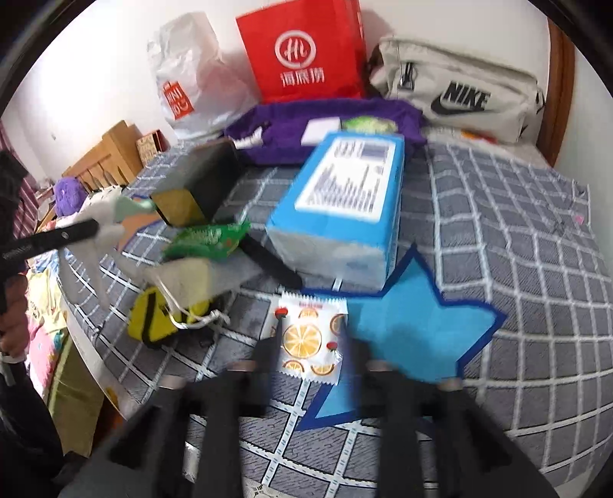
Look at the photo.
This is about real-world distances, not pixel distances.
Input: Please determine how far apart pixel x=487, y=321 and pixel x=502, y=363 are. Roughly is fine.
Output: 4 cm
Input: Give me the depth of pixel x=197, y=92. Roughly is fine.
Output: 36 cm
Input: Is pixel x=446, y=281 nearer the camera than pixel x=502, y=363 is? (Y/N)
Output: N
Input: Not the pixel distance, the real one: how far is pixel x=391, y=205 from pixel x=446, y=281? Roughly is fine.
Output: 8 cm
